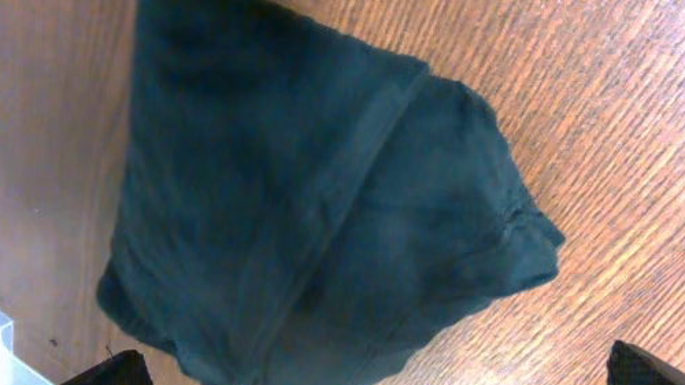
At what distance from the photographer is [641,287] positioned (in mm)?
135

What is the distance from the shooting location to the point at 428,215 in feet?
0.427

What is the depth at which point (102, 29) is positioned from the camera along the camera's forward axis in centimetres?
18.3

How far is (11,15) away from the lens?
0.655 feet

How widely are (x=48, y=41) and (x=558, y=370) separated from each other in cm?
24.5

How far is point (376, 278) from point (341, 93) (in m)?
0.057

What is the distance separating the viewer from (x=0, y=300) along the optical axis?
0.293 m

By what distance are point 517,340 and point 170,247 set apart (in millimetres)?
132

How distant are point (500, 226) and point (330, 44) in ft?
0.233

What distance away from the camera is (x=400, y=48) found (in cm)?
14.0

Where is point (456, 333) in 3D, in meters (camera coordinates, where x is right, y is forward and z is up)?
(0.044, 0.167, -0.054)

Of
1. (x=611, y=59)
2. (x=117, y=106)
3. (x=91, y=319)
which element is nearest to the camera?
(x=611, y=59)

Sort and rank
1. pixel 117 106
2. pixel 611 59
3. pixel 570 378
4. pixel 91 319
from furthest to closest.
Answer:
pixel 91 319 → pixel 117 106 → pixel 570 378 → pixel 611 59

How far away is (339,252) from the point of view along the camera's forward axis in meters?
0.139

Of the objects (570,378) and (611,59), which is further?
(570,378)

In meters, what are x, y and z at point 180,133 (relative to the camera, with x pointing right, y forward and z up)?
(-0.053, 0.148, 0.019)

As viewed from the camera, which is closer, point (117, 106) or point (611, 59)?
point (611, 59)

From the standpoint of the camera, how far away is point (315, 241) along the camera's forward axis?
0.455 ft

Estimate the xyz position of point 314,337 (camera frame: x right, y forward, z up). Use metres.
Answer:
(-0.010, 0.152, -0.050)

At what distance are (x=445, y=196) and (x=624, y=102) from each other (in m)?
0.056

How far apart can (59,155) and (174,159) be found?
0.105 metres

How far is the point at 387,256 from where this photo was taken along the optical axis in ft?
0.447

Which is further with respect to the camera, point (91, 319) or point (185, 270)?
point (91, 319)
